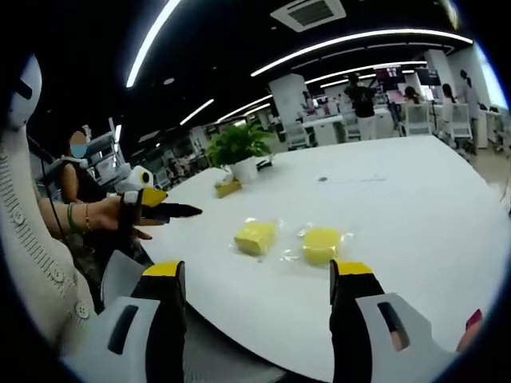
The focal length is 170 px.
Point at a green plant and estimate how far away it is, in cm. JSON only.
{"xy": [240, 143], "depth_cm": 84.8}
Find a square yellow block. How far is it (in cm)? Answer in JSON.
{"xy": [320, 241], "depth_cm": 29.8}
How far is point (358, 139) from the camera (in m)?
2.593
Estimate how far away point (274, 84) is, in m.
4.827
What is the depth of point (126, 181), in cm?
26.2
